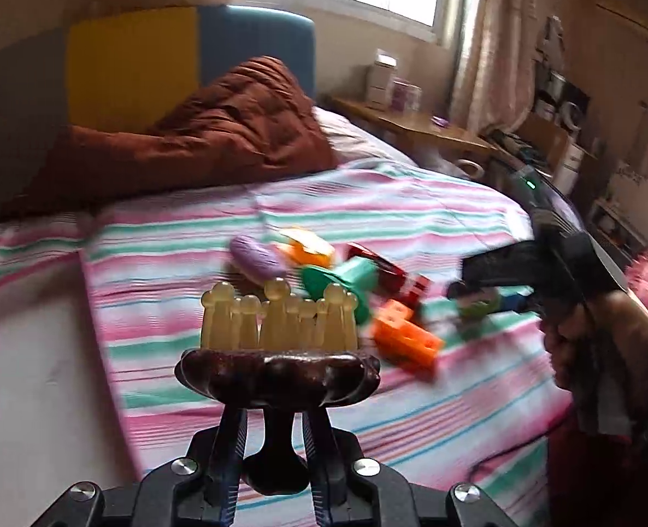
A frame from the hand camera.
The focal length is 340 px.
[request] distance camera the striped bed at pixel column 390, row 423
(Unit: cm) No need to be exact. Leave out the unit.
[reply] 21
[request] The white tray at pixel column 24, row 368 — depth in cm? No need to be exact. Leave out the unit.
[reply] 17
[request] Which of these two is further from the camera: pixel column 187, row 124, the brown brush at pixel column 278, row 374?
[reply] pixel column 187, row 124
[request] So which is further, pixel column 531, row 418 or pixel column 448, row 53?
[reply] pixel column 448, row 53
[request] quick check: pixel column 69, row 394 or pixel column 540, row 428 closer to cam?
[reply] pixel column 69, row 394
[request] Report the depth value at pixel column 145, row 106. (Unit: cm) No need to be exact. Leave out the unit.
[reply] 76
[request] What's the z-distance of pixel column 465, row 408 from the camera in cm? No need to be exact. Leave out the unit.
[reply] 23
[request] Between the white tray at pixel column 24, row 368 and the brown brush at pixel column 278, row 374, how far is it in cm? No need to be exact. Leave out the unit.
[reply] 24
